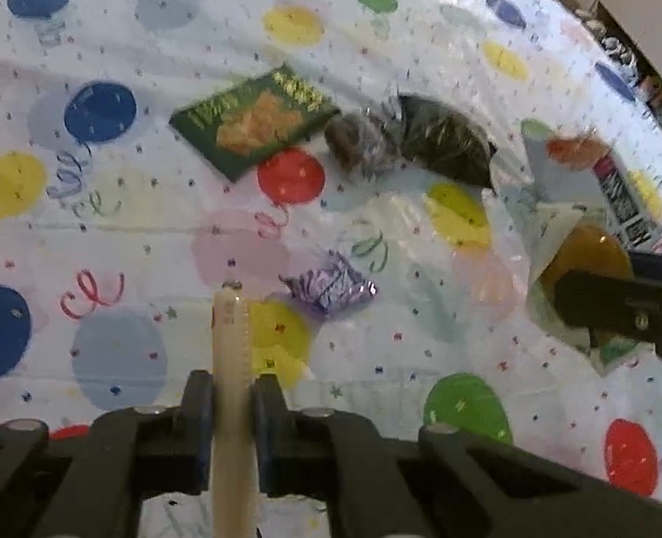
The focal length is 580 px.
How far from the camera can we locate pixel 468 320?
0.910ft

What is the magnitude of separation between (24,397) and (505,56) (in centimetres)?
42.4

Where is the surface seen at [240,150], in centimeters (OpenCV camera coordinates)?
(-4.6, -6.1, 29.0)

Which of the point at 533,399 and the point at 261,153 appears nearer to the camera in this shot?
the point at 533,399

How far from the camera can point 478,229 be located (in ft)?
1.035

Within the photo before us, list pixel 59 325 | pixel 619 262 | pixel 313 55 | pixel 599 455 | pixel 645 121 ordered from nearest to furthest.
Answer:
pixel 619 262 < pixel 59 325 < pixel 599 455 < pixel 313 55 < pixel 645 121

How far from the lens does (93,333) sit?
0.716ft

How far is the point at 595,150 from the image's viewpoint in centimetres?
31.1

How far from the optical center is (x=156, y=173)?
0.272m

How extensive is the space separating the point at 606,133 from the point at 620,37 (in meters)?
2.262

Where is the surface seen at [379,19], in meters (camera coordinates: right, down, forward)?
(0.042, -0.189, 0.413)

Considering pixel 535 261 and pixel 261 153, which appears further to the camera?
pixel 261 153

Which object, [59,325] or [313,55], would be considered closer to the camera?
[59,325]

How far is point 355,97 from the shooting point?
1.142ft

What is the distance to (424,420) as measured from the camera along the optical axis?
0.241 metres

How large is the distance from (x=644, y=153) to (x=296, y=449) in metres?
0.449

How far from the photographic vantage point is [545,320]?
0.204 m

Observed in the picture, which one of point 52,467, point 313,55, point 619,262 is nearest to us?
point 52,467

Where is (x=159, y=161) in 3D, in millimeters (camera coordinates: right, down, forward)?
(-85, -54, 276)

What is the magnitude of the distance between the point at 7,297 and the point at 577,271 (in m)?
0.222

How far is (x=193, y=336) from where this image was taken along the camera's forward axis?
0.761 feet

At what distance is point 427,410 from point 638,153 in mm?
322

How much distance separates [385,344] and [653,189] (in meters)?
0.290
